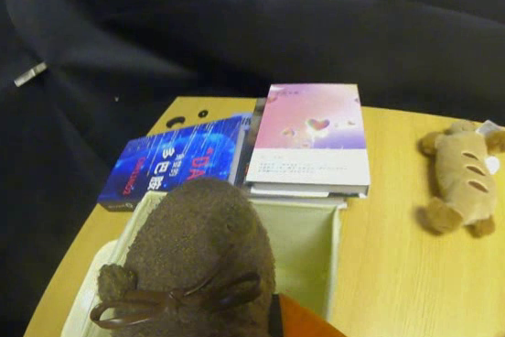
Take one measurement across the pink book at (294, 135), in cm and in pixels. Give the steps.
Physical size ≈ 16.0 cm
Edge pixels: (256, 133), (365, 141)
Size in pixels = √((365 - 256)² + (141 - 133)²) = 109 px
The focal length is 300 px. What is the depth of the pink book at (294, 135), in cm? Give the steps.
Depth = focal length · physical size / size in pixels = 300 · 16.0 / 109 = 44.0 cm
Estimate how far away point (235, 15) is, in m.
0.55
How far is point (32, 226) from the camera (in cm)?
67.2
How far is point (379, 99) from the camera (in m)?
0.64
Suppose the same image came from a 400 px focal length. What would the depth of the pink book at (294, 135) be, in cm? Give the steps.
Depth = focal length · physical size / size in pixels = 400 · 16.0 / 109 = 58.7 cm
